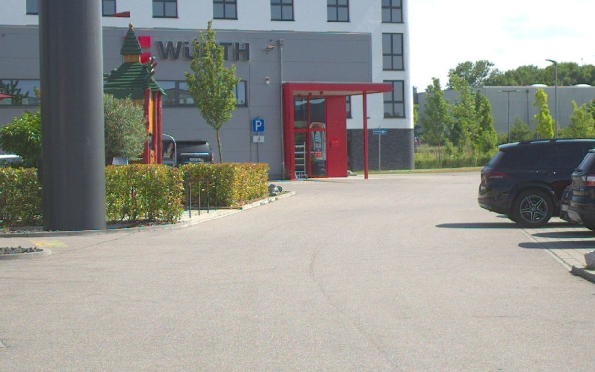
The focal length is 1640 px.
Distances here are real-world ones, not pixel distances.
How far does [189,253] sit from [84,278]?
454 cm

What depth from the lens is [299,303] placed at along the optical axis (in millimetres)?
17509

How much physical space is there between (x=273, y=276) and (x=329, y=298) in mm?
2968

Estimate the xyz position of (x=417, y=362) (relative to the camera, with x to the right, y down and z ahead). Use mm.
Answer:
(926, 1348, 12606)

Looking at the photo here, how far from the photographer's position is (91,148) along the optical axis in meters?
31.2

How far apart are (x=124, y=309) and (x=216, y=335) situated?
2684 millimetres

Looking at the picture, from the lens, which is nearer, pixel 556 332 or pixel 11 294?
pixel 556 332

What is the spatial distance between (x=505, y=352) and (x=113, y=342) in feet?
11.1

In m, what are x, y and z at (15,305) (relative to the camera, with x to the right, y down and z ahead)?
(-3.00, 1.27, 17.42)

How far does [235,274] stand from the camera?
852 inches

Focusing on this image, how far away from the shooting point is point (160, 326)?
15.3 meters

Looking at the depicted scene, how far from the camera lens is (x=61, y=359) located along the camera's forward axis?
12822 millimetres

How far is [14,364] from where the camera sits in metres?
12.6

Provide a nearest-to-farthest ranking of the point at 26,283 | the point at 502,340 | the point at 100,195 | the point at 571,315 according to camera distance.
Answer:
the point at 502,340, the point at 571,315, the point at 26,283, the point at 100,195

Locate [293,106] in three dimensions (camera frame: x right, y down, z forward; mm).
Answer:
(-201, -3555, 74076)

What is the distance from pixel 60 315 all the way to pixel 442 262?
8.59m

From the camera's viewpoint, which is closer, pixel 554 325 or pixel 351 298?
pixel 554 325

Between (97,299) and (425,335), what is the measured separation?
16.2ft

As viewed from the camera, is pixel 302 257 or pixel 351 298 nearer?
pixel 351 298

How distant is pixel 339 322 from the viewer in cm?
1555

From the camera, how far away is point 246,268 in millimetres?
22388

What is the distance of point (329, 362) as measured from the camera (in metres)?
12.6

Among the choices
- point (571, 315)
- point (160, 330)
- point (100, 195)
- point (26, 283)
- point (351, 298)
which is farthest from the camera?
point (100, 195)
